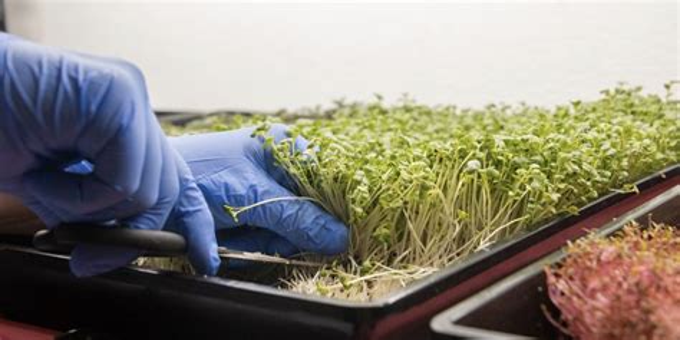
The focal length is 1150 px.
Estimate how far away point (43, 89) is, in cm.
66.1
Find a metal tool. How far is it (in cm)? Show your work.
Location: (139, 241)
Opposite edges: (36, 233), (323, 264)
Size in the image = √((323 - 36)² + (264 - 233)²) = 289 px
Real size ≈ 17.3 cm
Distance from the camera = focal length · real size / size in the image = 1150 · 17.3 / 289 = 68.8 cm
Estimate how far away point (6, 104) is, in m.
0.66
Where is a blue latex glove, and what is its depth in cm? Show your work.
Location: (253, 184)
Opposite edges: (180, 137), (333, 254)
Size in the image = √((333 - 180)² + (254 - 137)²) = 193 px
Real size ≈ 13.6 cm
Distance from the camera = focal length · real size / size in the image = 1150 · 13.6 / 193 = 81.0 cm
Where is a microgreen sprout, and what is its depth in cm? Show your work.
Location: (261, 202)
Opposite edges: (225, 211), (317, 200)
Size in the image = √((317 - 225)² + (211 - 200)²) = 93 px
Real size ≈ 6.3 cm
Distance from the camera = focal length · real size / size in the image = 1150 · 6.3 / 93 = 77.9 cm
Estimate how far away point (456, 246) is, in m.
0.80
